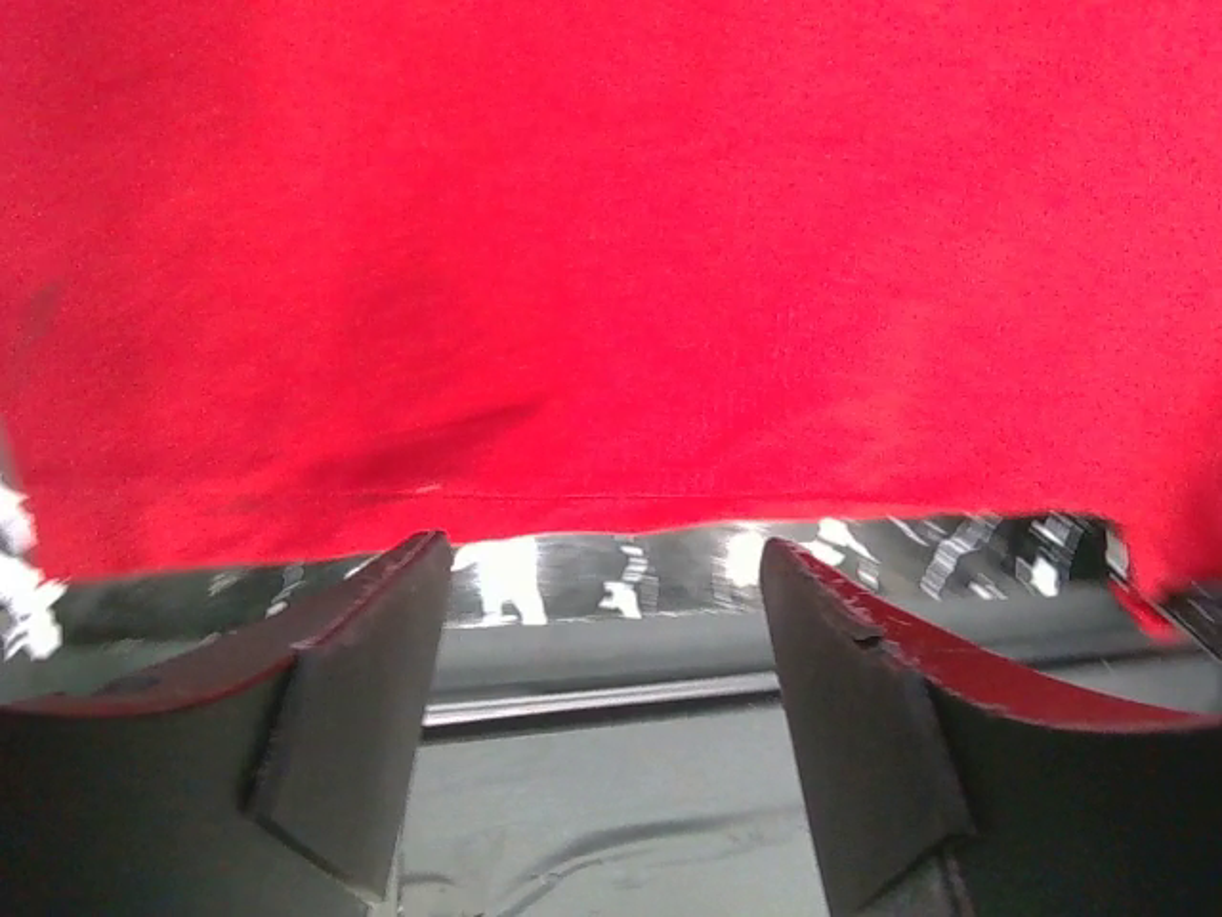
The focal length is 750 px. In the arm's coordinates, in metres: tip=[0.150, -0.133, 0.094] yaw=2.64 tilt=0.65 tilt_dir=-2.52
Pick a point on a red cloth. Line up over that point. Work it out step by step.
Red cloth: at (371, 272)
Where the gripper would land: (518, 448)
Error right in the image ≈ -0.039 m
Error up in the image ≈ 0.053 m
Image right, in the arm's axes = (cos(yaw), sin(yaw)) = (cos(2.64), sin(2.64)) = (-0.877, 0.481)
Image up, in the arm's axes = (-sin(yaw), cos(yaw)) = (-0.481, -0.877)
Move = error right · image right + error up · image up = -0.039 · (-0.877, 0.481) + 0.053 · (-0.481, -0.877) = (0.009, -0.065) m
New position = tip + move = (0.150, -0.133) + (0.009, -0.065) = (0.159, -0.198) m
Distance to move = √(0.009² + (-0.065)²) = 0.066 m
Lined up before the move (within 0.02 m)? 0.066 ≥ 0.02, so no
